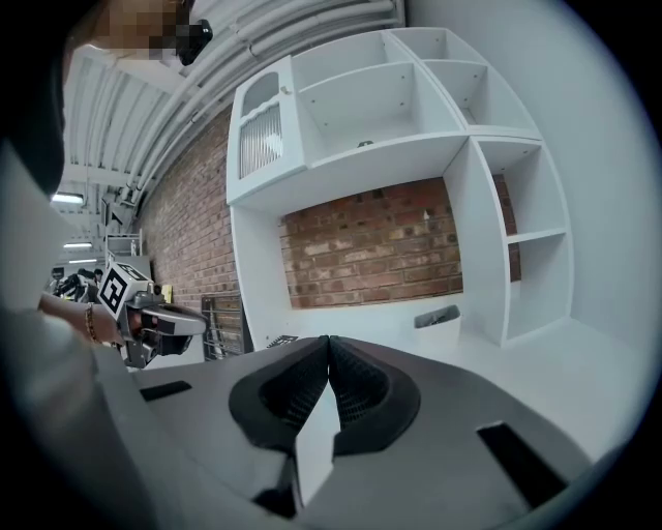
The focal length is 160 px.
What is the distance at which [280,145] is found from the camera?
37.5 centimetres

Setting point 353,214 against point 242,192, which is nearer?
point 242,192

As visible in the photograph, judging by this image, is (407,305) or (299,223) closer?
(407,305)

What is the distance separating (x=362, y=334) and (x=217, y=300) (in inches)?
39.80

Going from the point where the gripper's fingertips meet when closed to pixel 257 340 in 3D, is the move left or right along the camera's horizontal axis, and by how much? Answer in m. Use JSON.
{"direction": "left", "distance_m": 0.240}

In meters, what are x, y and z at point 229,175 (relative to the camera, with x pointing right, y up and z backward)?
(-0.345, 0.290, -0.437)

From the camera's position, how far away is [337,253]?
2.213 ft

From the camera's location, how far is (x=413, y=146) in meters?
0.302

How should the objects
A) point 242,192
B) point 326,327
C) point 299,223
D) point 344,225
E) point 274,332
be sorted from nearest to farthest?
point 242,192 → point 274,332 → point 326,327 → point 344,225 → point 299,223

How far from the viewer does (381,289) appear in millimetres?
627

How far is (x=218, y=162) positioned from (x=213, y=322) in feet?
3.886

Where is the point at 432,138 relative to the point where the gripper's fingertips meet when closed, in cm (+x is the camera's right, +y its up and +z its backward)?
(24.1, 33.5, -16.0)

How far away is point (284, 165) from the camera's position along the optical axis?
36.2 cm

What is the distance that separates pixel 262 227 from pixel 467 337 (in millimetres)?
777

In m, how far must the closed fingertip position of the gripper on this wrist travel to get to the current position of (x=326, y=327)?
0.537

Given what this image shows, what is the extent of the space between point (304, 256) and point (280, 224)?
0.687 feet

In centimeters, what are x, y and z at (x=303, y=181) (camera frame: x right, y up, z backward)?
(-7.9, 22.9, -42.1)

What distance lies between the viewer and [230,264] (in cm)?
89.4

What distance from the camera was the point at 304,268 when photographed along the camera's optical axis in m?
0.726

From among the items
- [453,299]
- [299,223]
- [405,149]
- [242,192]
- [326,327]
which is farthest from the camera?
[299,223]

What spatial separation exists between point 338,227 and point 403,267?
32.0 centimetres

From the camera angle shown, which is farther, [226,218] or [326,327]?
[226,218]

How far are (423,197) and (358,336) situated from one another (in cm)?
60.8

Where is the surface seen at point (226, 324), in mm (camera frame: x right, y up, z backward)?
(-731, -444, -928)

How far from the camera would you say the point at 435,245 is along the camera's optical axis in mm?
553

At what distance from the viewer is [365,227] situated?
2.077 ft

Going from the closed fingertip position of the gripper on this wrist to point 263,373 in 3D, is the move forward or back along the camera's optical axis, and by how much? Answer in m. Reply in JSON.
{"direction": "back", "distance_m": 0.053}
